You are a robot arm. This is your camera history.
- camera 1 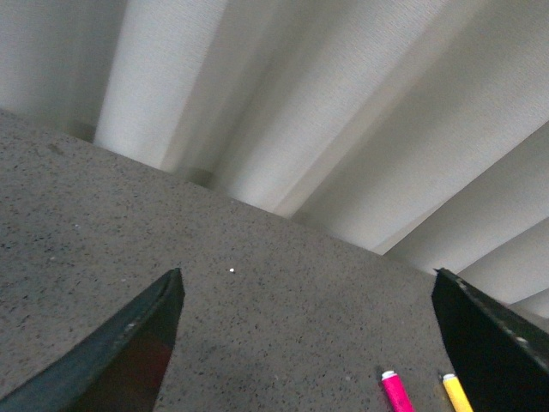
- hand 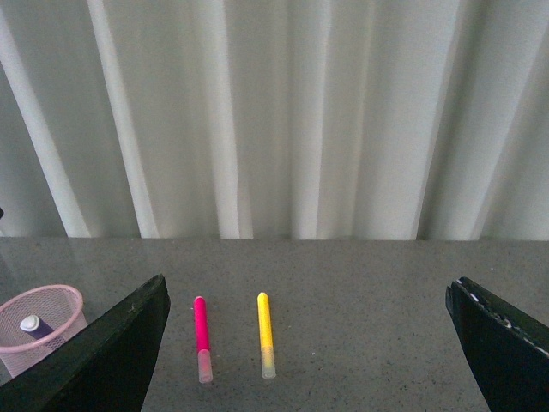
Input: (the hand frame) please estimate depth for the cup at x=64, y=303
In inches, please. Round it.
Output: 16
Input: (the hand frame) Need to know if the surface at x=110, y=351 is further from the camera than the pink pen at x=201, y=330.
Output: Nope
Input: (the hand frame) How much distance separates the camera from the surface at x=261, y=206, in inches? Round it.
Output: 26
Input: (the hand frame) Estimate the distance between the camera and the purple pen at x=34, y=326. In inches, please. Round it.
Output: 14
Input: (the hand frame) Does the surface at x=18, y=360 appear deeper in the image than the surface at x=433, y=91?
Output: Nope
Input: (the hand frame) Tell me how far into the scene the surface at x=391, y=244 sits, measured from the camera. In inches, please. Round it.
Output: 25
